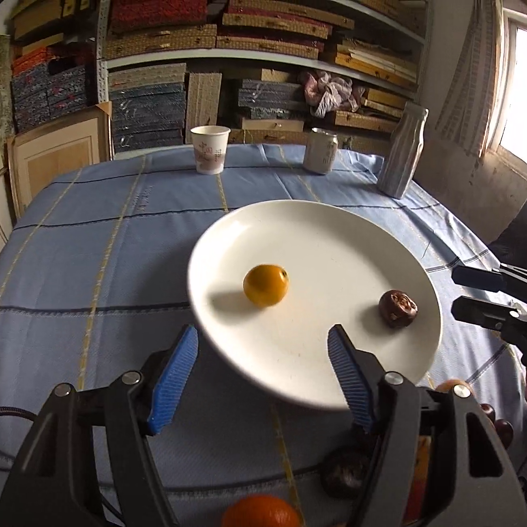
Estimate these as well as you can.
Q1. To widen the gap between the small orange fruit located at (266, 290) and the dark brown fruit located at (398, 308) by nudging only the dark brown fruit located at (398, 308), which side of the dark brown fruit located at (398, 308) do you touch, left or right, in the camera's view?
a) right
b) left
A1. b)

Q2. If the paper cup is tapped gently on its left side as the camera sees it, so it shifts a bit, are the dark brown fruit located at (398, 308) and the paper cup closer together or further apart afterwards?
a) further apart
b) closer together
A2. b)

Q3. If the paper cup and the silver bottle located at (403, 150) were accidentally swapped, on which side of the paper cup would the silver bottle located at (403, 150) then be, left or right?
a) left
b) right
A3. a)

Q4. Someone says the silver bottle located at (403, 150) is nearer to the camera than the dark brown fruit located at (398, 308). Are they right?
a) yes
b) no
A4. b)

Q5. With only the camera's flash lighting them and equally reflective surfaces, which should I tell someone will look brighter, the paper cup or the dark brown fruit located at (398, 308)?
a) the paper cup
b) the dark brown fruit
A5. b)

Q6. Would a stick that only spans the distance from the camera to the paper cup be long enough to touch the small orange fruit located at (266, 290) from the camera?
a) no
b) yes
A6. b)

